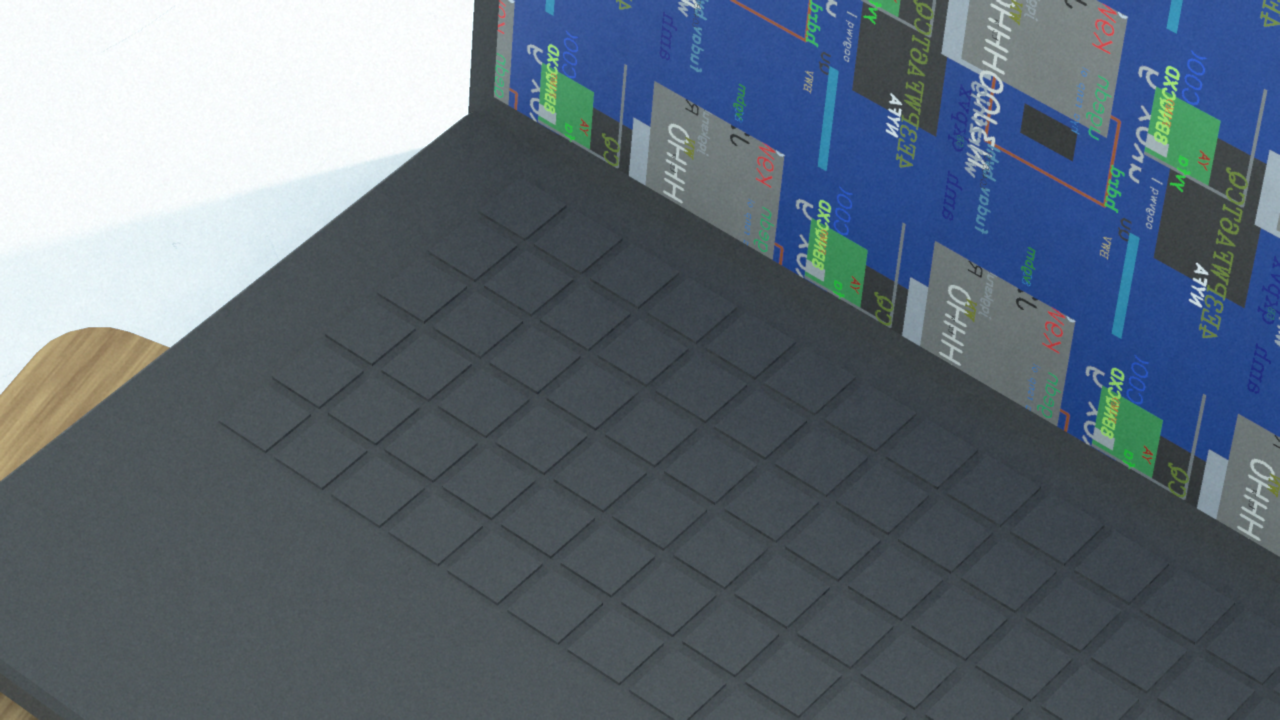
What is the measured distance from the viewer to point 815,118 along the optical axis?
1.070 metres

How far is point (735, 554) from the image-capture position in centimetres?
104.8

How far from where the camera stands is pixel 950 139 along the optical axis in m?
1.042

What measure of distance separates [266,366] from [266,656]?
0.094m

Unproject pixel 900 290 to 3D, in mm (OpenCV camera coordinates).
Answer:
(64, -17, 1079)

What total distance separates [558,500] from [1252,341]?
172 mm

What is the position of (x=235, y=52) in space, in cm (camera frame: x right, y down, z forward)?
(-10.9, -8.3, 119.4)

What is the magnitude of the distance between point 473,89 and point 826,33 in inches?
5.27

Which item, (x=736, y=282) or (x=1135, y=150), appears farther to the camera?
(x=736, y=282)

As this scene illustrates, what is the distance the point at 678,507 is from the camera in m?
1.059

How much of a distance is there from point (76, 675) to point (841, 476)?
0.189m

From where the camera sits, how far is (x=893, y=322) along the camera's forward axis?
1086 millimetres

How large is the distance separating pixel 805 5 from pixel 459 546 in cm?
15.3

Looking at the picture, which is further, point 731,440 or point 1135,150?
point 731,440

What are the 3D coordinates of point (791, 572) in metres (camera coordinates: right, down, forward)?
(0.036, 0.050, 1.044)

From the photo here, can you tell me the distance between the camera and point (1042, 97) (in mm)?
1015

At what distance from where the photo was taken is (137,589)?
3.430 ft

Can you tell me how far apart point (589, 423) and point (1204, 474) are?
151 millimetres

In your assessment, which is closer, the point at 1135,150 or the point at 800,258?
the point at 1135,150

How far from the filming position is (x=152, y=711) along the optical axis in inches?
40.14

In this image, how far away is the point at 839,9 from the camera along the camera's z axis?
104.6 centimetres
